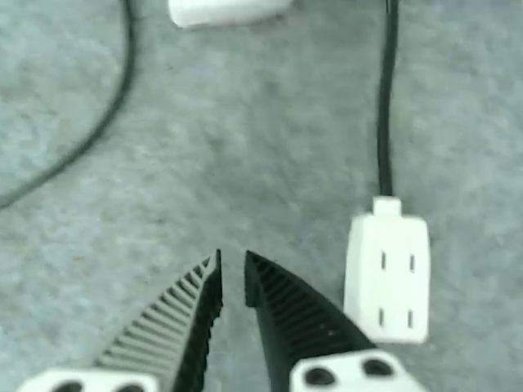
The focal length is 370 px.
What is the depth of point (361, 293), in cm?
14.8
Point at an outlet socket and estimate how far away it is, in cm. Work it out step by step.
Position in the image: (387, 278)
Opposite edges: (385, 342), (389, 196)
Size in the image = √((389 - 385)² + (342 - 196)²) = 146 px
Actual size ≈ 6.1 cm
Depth = focal length · actual size / size in the image = 370 · 6.1 / 146 = 15.5 cm
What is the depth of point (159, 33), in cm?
15.5
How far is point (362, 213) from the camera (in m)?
0.16
